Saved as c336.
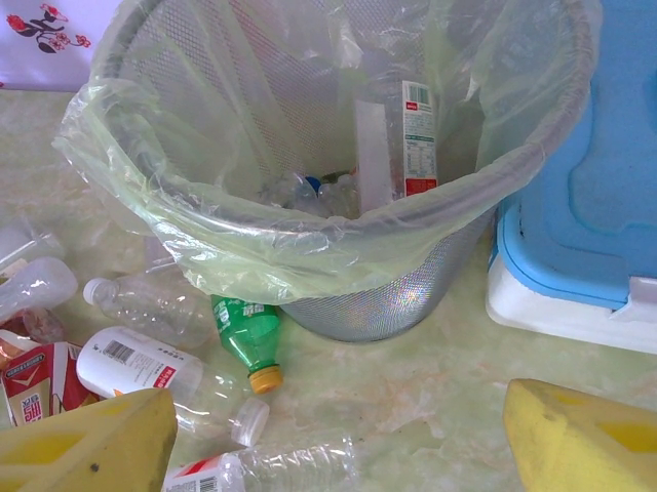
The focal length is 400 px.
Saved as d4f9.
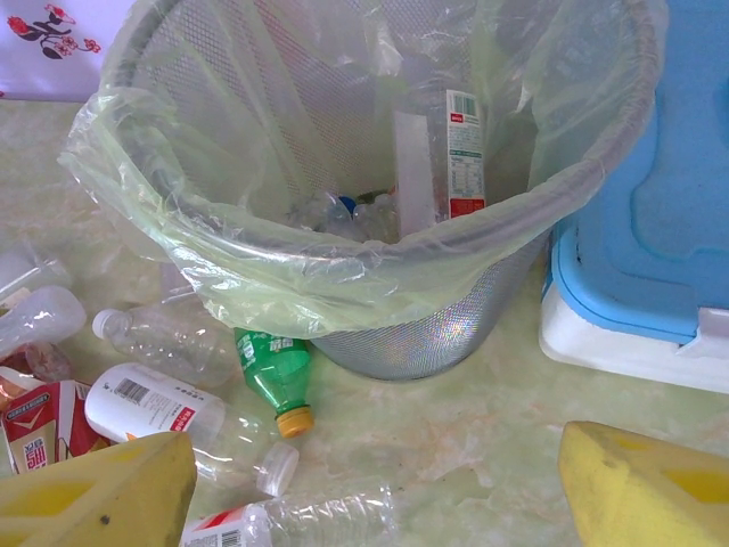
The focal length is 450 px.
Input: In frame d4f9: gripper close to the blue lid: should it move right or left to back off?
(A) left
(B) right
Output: A
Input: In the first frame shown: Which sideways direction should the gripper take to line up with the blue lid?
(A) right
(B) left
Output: A
